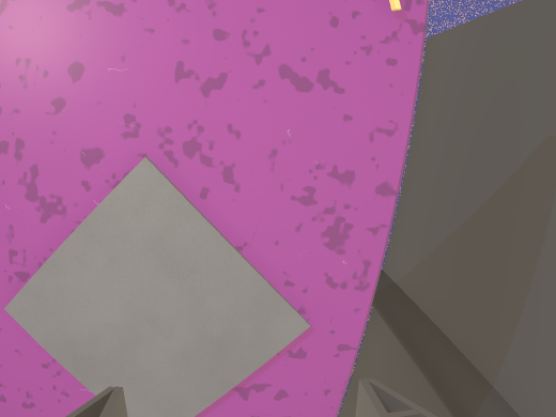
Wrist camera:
Judging by eye, the tile at (154,305) is 189 millimetres from the camera.
Judging by eye, the surface at (174,407) is 200 millimetres from the camera.
Judging by eye, the surface at (203,105) is 178 millimetres from the camera.
